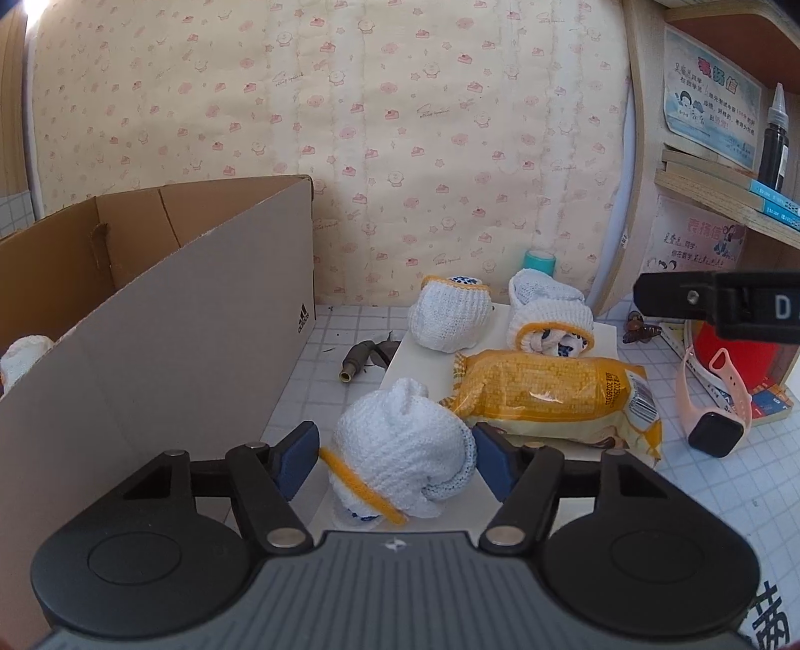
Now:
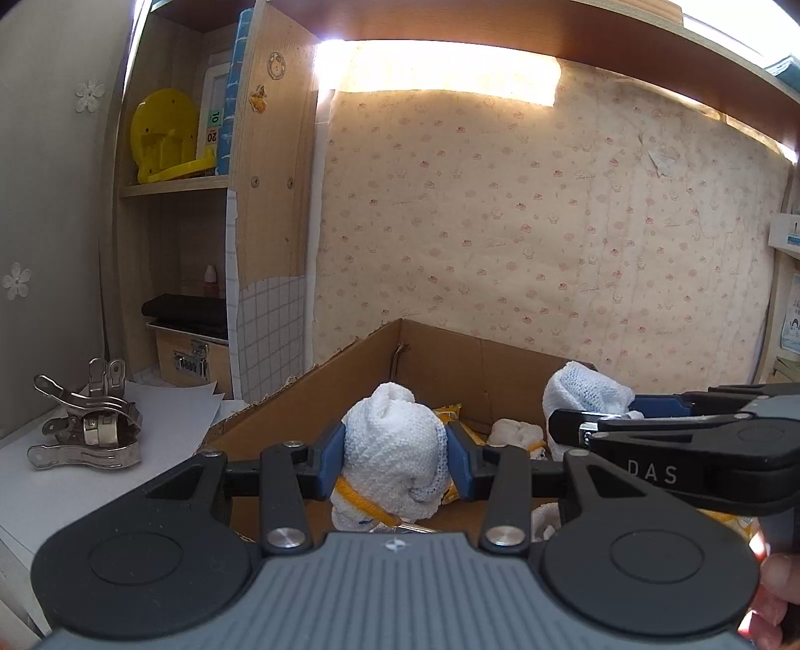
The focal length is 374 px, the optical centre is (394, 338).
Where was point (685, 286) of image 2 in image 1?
[456, 42]
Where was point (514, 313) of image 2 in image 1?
[200, 143]
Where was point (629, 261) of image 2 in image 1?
[344, 26]
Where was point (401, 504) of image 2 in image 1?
moved
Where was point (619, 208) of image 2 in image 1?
out of view
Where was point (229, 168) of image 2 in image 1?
out of view
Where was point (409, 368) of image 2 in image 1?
[116, 251]
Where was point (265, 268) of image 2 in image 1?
out of view
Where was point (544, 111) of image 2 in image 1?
out of view
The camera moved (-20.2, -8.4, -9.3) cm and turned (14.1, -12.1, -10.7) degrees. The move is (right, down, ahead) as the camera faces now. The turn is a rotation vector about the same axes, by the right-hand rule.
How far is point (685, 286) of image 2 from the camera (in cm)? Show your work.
In image 1: (456, 42)
Lens distortion: too large to triangulate
Depth by eye ≈ 32.0 cm
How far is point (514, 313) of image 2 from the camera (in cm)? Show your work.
In image 1: (200, 143)
Lens distortion: too large to triangulate
Depth by eye ≈ 38.9 cm
